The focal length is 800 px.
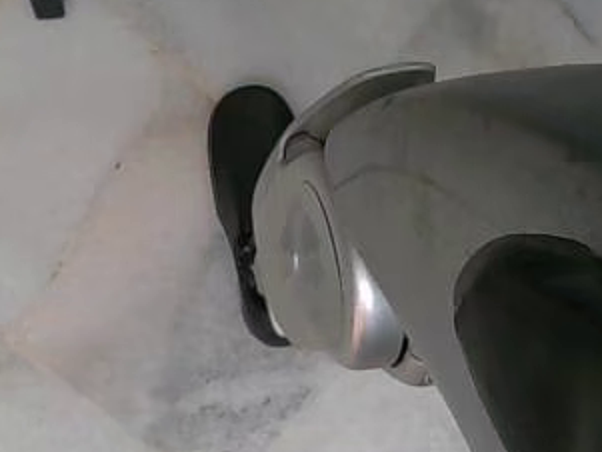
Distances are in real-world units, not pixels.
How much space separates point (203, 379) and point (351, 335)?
33.0cm

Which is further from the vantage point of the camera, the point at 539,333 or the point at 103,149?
the point at 103,149

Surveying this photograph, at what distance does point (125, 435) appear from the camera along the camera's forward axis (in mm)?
613

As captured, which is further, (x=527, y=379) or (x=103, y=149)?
(x=103, y=149)

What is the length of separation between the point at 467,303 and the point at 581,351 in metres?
0.026

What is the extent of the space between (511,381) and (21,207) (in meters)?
0.545

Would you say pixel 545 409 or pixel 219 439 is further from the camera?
pixel 219 439

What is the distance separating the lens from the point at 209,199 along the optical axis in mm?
601

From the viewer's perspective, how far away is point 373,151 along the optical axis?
9.05 inches

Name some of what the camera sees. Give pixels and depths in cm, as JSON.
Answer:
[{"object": "pale marble floor", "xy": [93, 39], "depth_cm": 58.0}]

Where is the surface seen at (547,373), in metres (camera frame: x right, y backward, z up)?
(0.025, -0.087, -0.015)

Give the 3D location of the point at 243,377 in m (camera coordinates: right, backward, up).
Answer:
(-0.045, -0.618, -0.117)

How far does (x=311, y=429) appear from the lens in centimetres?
62.9

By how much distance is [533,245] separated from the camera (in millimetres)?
102

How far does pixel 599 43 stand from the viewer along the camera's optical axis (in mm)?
627

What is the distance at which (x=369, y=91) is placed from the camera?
32.8 cm

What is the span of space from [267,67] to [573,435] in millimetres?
535

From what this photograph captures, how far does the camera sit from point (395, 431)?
0.636 metres
